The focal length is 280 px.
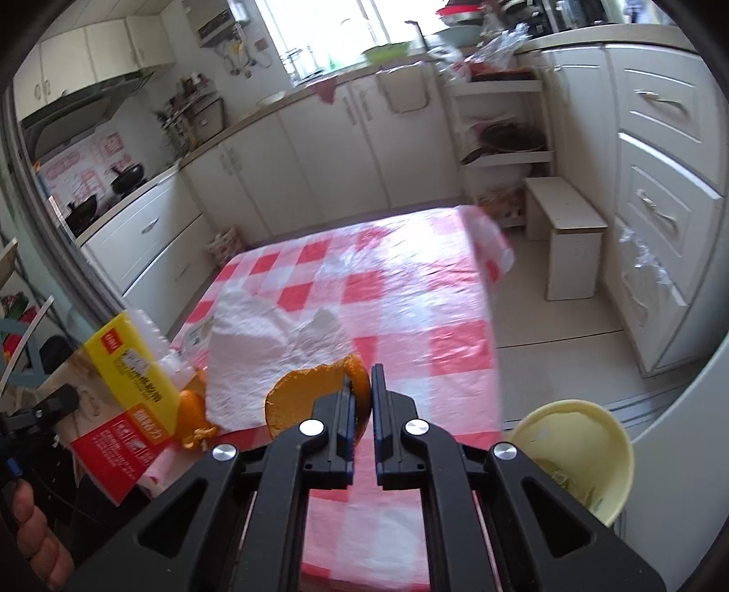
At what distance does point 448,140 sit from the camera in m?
1.015

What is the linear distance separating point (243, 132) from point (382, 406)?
1.511 meters

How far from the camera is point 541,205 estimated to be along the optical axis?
66.2 centimetres

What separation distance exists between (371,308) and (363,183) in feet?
3.612

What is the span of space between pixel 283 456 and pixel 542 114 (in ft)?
3.901

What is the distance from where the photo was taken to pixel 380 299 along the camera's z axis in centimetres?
32.9

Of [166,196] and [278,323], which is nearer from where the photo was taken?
[278,323]

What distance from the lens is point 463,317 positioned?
26.7cm

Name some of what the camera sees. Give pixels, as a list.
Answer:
- pale yellow bowl (587,455)

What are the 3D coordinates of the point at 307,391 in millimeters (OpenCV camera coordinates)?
(-28, 43, 134)

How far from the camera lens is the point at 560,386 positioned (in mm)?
547

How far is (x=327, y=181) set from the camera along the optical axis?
4.205ft

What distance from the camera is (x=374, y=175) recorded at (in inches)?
47.85

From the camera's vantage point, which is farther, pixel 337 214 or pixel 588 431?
pixel 337 214

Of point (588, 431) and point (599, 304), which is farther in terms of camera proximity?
point (599, 304)

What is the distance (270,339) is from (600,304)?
0.899m

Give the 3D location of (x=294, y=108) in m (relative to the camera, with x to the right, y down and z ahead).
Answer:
(-0.320, -0.899, 1.023)

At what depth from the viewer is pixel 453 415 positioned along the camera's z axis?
0.197m
